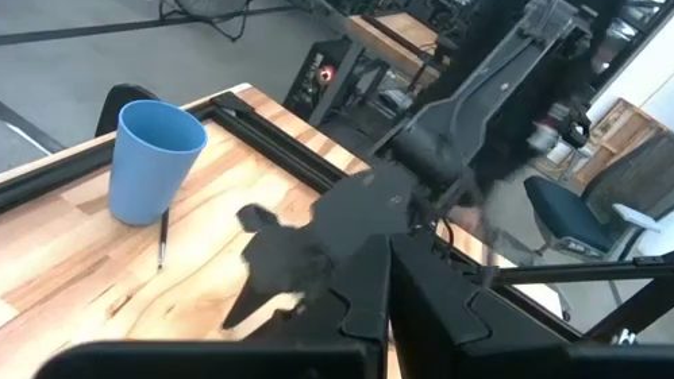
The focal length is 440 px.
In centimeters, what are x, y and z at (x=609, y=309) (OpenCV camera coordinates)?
(176.3, 77.7, 275.3)

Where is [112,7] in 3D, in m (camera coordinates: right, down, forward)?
(-1.366, -1.114, 2.681)

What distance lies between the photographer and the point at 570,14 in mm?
366

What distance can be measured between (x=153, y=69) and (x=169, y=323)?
225.5 centimetres

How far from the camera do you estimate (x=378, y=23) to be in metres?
1.953

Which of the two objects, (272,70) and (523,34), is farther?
(272,70)

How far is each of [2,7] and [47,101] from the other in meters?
0.767

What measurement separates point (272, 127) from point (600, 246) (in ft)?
6.494

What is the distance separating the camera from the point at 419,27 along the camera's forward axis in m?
2.328

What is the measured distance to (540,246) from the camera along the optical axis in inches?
109.77

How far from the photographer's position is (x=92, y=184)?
50.9 centimetres

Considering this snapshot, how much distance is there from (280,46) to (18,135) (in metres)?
2.323

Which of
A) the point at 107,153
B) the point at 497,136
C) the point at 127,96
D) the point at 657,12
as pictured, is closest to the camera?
the point at 497,136

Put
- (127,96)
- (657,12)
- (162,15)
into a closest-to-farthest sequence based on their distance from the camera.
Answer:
(127,96)
(162,15)
(657,12)

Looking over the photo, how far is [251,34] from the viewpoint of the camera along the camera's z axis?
349.1 cm

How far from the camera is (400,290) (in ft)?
0.289

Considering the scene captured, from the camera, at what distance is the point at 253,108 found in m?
0.785

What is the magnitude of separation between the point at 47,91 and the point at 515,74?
2.033m

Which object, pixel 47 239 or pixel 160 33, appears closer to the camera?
pixel 47 239

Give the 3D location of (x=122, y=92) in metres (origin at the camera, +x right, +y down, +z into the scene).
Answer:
(-0.296, -0.135, 0.612)

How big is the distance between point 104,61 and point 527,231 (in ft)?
8.989

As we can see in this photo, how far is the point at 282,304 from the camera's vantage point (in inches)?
19.97

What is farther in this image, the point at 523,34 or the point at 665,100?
the point at 665,100
